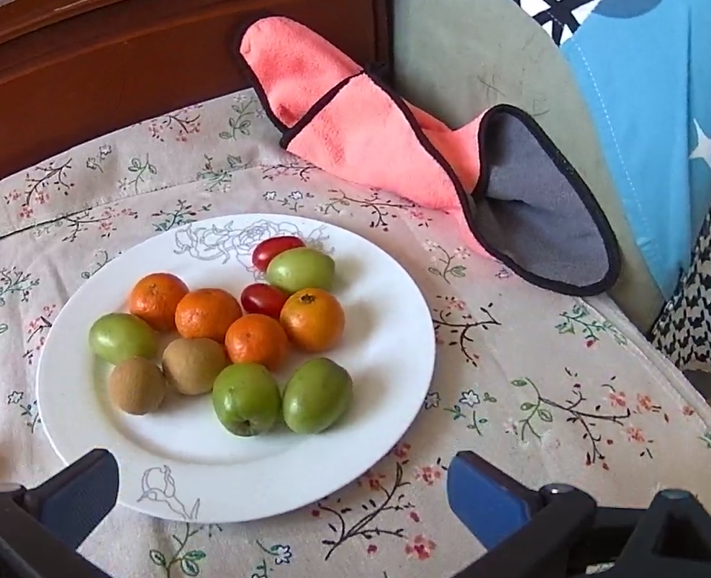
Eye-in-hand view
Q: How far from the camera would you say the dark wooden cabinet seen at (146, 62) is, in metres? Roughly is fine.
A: 0.39m
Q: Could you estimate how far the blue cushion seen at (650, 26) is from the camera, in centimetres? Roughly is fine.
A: 22cm
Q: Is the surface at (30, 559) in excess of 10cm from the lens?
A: no
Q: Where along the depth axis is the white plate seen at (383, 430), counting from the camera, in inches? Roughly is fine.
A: 9in
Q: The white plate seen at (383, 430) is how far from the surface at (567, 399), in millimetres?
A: 98mm
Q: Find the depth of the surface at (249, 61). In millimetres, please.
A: 405mm
